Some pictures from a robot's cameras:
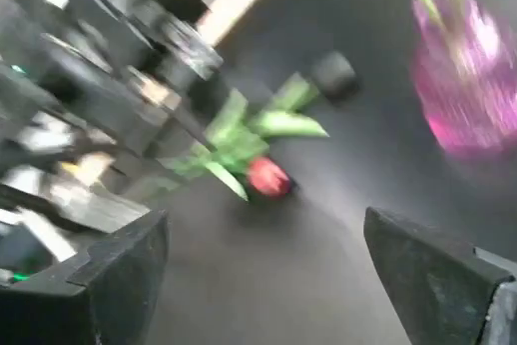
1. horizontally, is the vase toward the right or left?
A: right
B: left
A
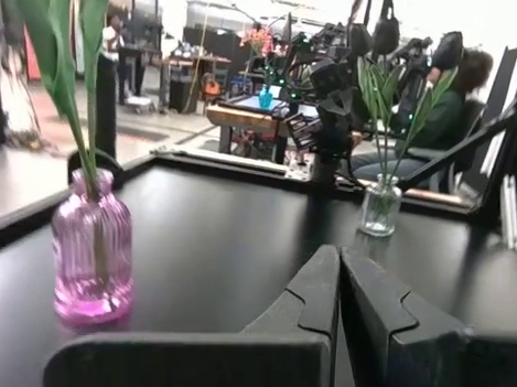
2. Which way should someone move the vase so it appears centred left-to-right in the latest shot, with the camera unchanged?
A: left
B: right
B
